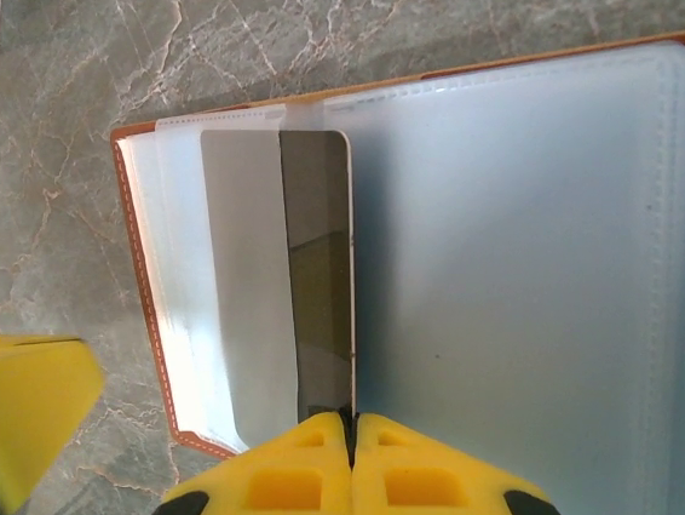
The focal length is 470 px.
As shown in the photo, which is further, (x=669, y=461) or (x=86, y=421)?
(x=86, y=421)

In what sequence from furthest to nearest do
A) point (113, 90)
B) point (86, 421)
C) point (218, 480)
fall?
point (86, 421) > point (113, 90) > point (218, 480)

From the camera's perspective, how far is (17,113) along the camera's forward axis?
0.182 m

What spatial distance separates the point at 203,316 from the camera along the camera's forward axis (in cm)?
13.8

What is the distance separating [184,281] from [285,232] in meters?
0.054

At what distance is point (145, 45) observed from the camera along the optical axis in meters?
0.129

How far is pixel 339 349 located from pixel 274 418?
0.043 m

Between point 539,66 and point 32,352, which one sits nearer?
point 539,66

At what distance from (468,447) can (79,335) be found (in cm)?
17.2

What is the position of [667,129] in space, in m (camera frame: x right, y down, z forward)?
(0.044, -0.017, 0.062)

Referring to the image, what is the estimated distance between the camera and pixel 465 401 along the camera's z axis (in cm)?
9.0

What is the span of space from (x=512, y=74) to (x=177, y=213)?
95mm

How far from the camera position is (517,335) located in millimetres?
80

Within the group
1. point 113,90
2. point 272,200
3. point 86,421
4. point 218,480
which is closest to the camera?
point 218,480

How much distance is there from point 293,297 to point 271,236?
14 mm

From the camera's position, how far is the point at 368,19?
0.295 feet

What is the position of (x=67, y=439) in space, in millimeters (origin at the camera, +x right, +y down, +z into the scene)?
(-68, 45, 118)

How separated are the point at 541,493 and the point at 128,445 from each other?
7.31 inches

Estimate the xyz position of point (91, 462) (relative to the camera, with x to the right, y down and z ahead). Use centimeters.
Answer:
(-12.1, 9.8, 22.8)

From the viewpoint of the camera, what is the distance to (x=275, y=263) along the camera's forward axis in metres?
0.107

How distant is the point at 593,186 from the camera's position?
6.8 cm

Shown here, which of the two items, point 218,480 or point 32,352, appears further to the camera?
point 32,352

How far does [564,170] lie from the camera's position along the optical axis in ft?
0.227
